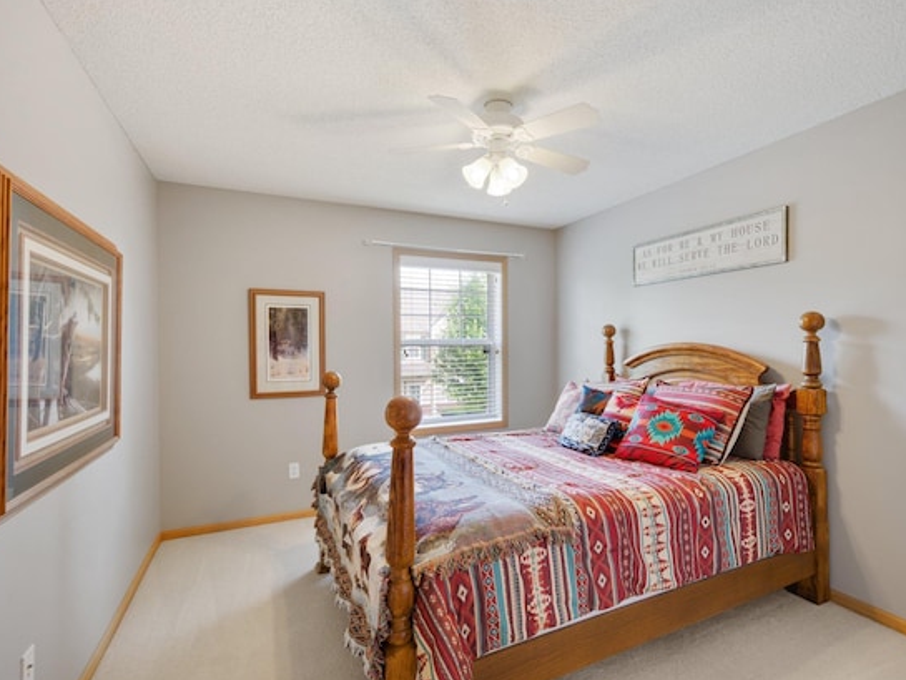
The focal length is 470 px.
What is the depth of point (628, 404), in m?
2.928
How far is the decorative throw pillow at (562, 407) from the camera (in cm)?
333.8
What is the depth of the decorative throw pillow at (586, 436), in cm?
277.1
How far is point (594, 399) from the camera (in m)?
3.075
